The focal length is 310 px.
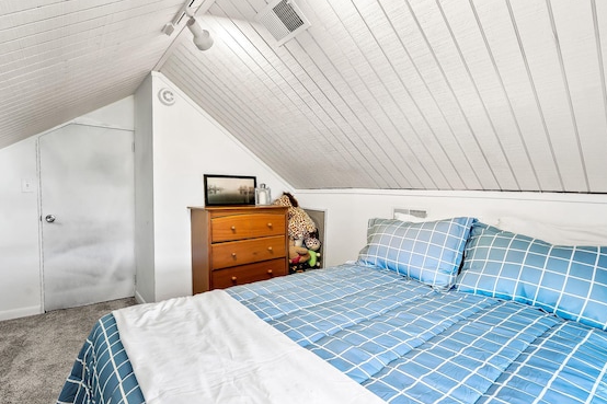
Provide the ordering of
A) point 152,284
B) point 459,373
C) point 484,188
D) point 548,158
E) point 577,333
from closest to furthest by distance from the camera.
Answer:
point 459,373, point 577,333, point 548,158, point 484,188, point 152,284

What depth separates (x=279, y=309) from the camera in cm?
137

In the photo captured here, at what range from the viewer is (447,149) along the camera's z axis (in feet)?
6.49

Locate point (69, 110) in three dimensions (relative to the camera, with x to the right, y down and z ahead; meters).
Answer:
(-1.92, -0.75, 2.57)

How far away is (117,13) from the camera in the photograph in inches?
54.4

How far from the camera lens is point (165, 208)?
2.82 meters

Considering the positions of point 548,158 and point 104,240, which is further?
point 104,240

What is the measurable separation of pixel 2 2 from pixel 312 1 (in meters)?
1.21

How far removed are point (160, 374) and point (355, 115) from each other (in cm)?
183

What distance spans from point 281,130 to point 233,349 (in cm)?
206

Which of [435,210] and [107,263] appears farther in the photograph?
[107,263]

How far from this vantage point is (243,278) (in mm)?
2744

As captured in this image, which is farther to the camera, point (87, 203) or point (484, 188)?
point (87, 203)

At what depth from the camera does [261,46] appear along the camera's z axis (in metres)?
2.02

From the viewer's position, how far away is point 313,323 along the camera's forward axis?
122cm

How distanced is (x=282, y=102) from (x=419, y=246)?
1459mm

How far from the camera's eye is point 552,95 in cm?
140

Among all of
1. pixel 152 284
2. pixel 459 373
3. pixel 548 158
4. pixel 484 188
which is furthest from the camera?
pixel 152 284

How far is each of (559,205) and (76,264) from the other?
157 inches

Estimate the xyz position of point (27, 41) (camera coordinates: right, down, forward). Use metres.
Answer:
(-1.04, -0.60, 1.19)

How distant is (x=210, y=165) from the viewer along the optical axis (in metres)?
3.12

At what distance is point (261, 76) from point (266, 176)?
54.6 inches

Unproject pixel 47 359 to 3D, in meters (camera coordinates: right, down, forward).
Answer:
(-1.74, 1.08, 2.09)
